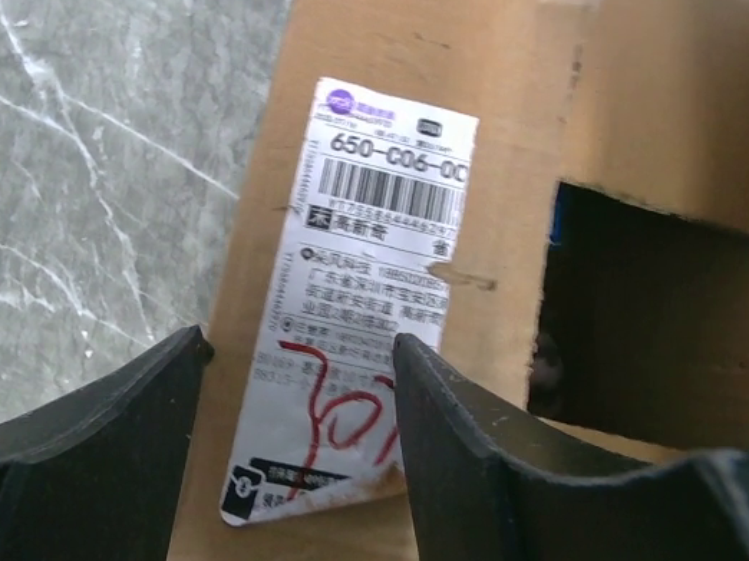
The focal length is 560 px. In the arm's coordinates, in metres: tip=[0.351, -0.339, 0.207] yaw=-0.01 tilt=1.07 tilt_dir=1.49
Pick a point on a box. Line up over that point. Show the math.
Box: at (474, 23)
Going straight down, the gripper lands at: (295, 344)
Gap right in the picture: about 0.053 m
Gap up in the picture: about 0.100 m
Picture right, in the arm's axes = (cos(yaw), sin(yaw)) = (cos(-0.01), sin(-0.01)) = (1.000, -0.010)
Picture up, in the arm's axes = (-sin(yaw), cos(yaw)) = (0.010, 1.000)
Move = gap right * picture right + gap up * picture up = 0.053 * (1.000, -0.010) + 0.100 * (0.010, 1.000) = (0.054, 0.099) m
New position = tip + move = (0.351, -0.339) + (0.054, 0.099) = (0.405, -0.240) m
Distance to move = sqrt(0.054^2 + 0.099^2) = 0.113 m
Lined up before moving (within 0.02 m)? 0.113 >= 0.02, so no
